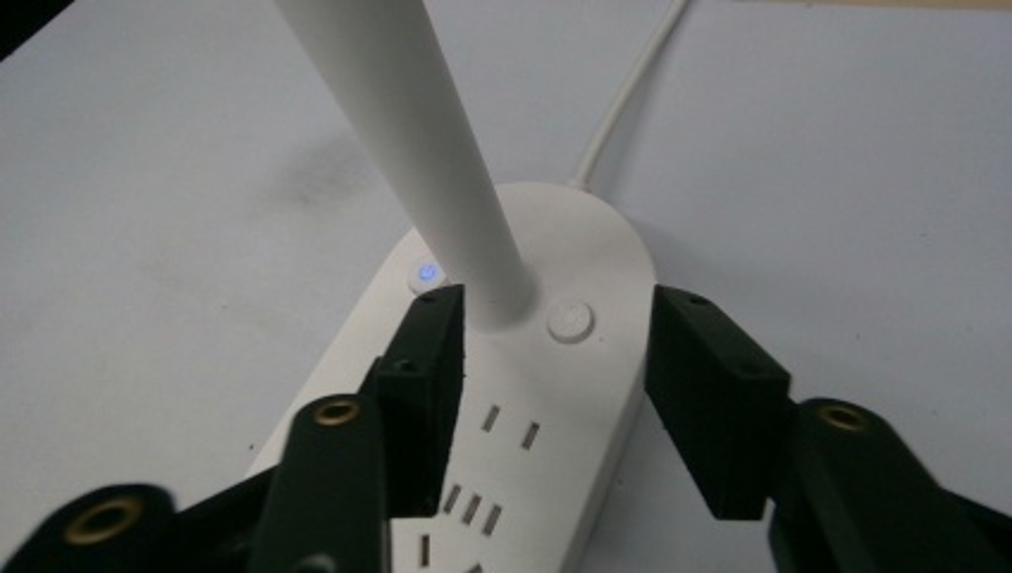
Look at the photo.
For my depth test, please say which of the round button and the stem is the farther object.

the round button

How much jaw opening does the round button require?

about 0.014 m

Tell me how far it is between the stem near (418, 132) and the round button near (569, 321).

about 0.078 m

